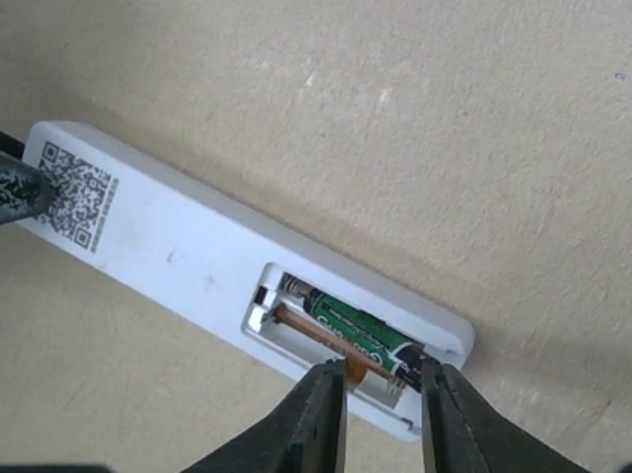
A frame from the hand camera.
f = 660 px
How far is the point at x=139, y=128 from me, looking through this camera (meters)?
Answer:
0.23 m
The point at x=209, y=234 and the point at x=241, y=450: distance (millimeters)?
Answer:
108 mm
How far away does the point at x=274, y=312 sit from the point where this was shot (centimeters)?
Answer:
20 cm
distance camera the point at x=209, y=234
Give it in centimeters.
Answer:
20 cm
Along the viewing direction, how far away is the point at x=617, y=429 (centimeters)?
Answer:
18 cm
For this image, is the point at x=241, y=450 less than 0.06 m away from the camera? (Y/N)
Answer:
N
